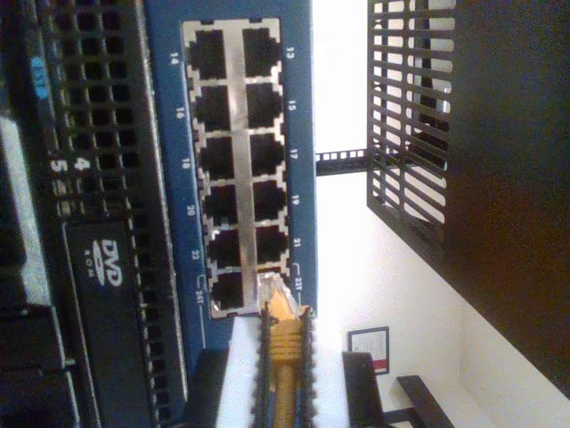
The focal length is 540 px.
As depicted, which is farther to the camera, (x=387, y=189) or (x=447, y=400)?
(x=447, y=400)

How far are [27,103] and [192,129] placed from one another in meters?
0.04

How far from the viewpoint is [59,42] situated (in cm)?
12.7

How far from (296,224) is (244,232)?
0.02m

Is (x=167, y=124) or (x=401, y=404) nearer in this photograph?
(x=167, y=124)

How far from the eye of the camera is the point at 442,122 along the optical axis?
0.44 metres

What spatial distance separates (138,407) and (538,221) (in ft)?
0.81

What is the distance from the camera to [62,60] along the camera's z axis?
12.9 centimetres

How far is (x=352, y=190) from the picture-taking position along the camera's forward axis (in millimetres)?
3667

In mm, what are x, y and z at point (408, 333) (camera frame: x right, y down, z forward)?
(1006, 1042, 4692)

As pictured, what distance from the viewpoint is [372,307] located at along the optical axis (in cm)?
451.5

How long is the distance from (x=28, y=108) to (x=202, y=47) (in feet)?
0.15

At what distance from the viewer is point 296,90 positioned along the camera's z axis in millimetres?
153

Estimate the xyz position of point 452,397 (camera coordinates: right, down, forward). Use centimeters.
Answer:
(139.1, 159.5, 471.2)

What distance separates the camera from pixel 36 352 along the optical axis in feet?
0.49

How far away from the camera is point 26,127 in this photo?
0.429ft

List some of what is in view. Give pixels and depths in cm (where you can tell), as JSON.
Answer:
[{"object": "cable", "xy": [285, 343]}, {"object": "switch", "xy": [170, 135], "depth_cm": 14.9}]

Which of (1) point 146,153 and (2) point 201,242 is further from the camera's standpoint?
(2) point 201,242
